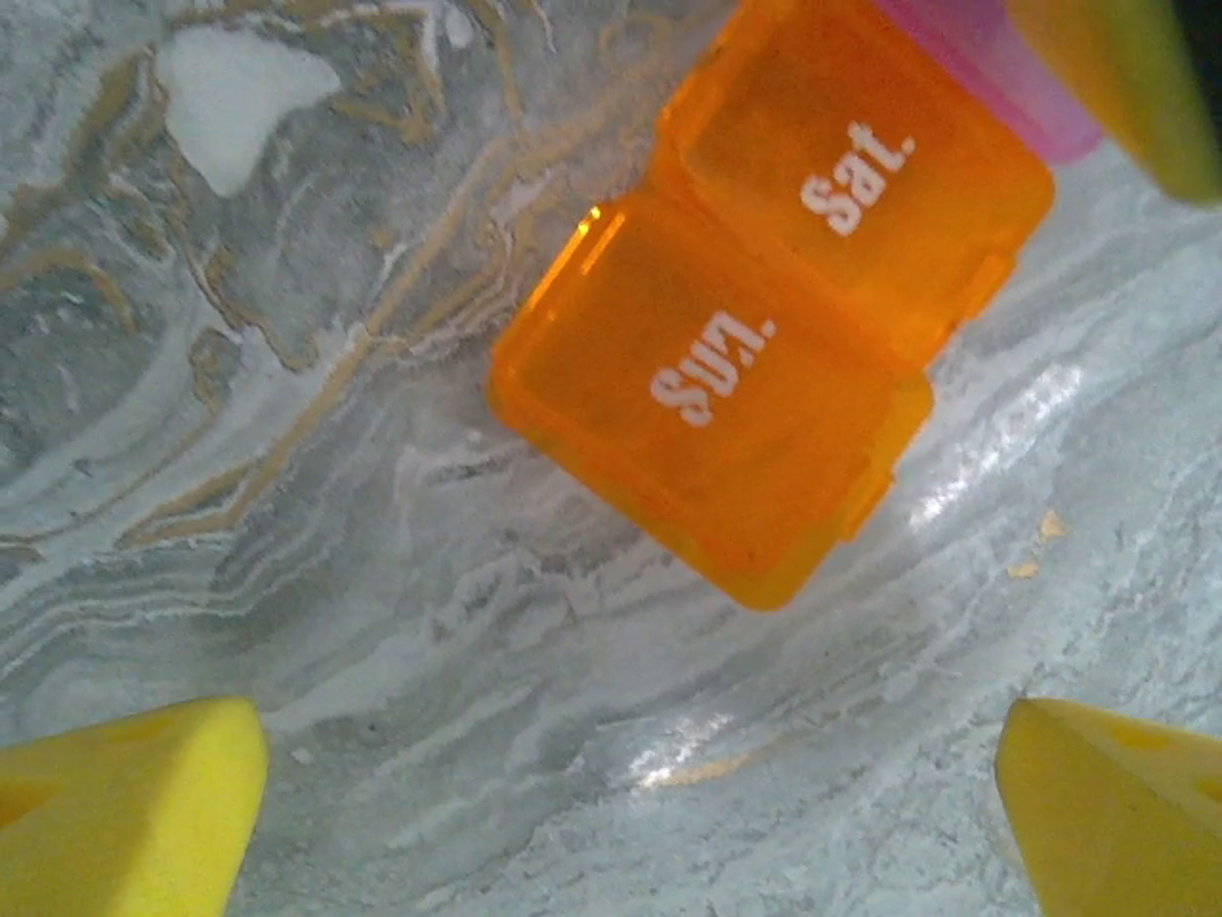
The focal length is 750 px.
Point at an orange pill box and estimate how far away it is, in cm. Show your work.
Pixel: (728, 339)
Edge pixels: (623, 509), (941, 72)
Size in the image = √((941 − 623)² + (509 − 72)²) = 540 px
True size ≈ 6.0 cm
Depth = focal length × true size / size in the image = 750 × 6.0 / 540 = 8.3 cm
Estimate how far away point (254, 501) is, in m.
0.102
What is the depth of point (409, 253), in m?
0.098
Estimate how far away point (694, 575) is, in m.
0.109
